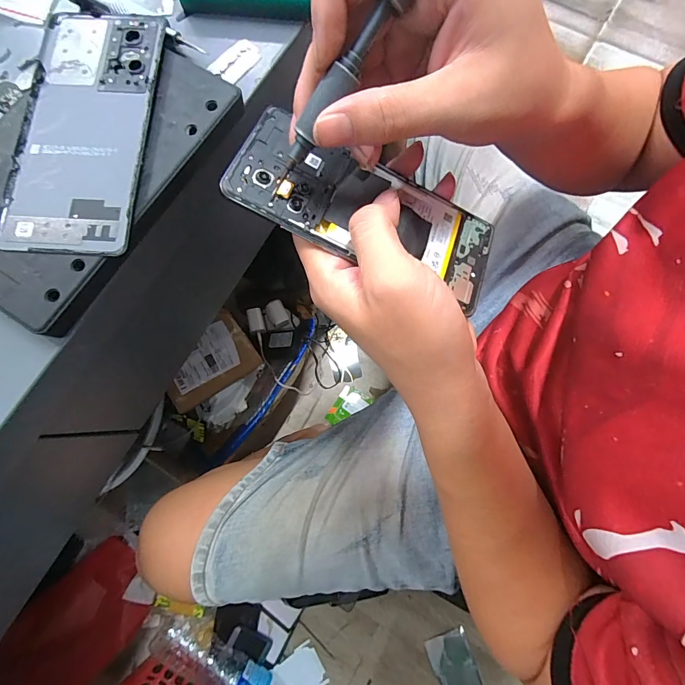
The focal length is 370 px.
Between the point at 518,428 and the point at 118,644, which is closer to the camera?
the point at 518,428

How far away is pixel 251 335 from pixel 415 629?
0.719 meters

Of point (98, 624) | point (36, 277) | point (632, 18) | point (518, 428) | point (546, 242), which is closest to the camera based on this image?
point (36, 277)

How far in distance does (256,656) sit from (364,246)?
0.902 meters

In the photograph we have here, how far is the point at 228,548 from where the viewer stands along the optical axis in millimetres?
367

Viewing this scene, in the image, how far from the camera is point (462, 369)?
0.196m

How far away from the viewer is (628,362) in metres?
0.227

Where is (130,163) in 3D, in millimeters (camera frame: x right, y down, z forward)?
(-119, -101, 202)

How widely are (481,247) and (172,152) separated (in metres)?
0.195

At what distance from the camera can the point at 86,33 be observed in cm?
21.8

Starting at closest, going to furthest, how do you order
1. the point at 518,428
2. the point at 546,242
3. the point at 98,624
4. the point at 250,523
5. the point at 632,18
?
the point at 518,428 → the point at 250,523 → the point at 546,242 → the point at 98,624 → the point at 632,18

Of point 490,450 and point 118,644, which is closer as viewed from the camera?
point 490,450

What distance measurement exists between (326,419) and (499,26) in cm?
81.9

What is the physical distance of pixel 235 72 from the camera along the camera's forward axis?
238 mm

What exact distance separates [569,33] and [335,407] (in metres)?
1.362

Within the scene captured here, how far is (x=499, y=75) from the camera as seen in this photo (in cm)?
16.4

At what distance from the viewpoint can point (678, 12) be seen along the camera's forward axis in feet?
3.787

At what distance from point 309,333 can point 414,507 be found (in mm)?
410

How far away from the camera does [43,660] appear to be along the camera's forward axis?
0.631m

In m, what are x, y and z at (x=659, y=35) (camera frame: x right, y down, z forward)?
(0.972, -0.944, 1.137)

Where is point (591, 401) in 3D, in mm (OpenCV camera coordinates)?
(158, 37, 243)

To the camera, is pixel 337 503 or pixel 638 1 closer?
pixel 337 503

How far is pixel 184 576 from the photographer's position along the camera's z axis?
0.366m
